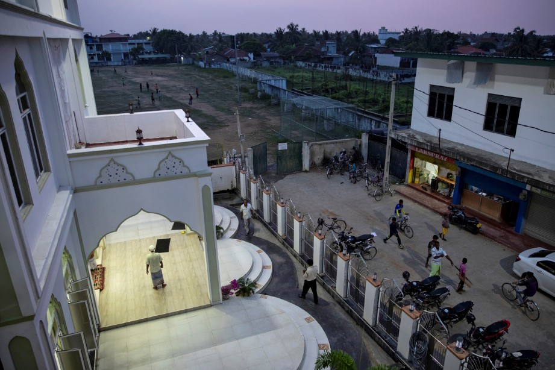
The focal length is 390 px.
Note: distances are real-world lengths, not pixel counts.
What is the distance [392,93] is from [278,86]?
92.1 ft

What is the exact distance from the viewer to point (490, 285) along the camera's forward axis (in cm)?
1220

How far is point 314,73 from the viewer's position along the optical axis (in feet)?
215

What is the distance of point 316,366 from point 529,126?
11852 mm

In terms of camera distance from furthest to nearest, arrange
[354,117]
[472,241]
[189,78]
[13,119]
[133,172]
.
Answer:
1. [189,78]
2. [354,117]
3. [472,241]
4. [133,172]
5. [13,119]

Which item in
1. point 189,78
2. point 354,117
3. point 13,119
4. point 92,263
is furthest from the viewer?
point 189,78

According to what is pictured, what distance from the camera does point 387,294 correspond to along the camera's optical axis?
31.7 feet

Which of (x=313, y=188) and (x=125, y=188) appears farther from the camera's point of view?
(x=313, y=188)

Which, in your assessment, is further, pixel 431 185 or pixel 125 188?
pixel 431 185

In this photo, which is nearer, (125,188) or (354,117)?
(125,188)

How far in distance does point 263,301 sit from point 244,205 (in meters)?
5.06

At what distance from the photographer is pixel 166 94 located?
165ft

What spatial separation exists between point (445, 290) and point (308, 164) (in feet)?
41.0

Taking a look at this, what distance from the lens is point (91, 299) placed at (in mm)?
9102

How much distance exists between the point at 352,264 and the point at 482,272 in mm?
5259

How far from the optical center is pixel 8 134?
583 cm

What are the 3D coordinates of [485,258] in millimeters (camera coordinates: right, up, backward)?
(7364, -2593, -13734)

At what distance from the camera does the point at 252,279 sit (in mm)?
12203

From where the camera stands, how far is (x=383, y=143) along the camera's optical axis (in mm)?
22016

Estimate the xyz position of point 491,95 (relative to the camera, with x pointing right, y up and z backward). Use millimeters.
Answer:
(8569, 3584, -15531)

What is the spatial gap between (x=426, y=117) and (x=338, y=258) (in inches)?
424

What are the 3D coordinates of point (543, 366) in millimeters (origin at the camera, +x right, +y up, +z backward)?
(6279, -4283, -9141)

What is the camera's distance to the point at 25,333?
4945 millimetres
